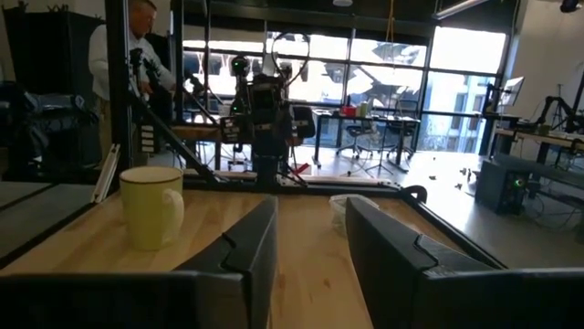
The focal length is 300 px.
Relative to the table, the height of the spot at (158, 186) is 10.9 centimeters.
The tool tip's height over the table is 22.0 centimeters.
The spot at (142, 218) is 5.8 centimeters above the table.
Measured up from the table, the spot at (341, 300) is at 0.0 centimeters.
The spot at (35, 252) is 0.0 centimeters above the table.
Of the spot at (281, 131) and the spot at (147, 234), the spot at (147, 234) is lower.
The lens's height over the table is 26.4 centimeters.
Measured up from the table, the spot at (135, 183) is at 11.2 centimeters.
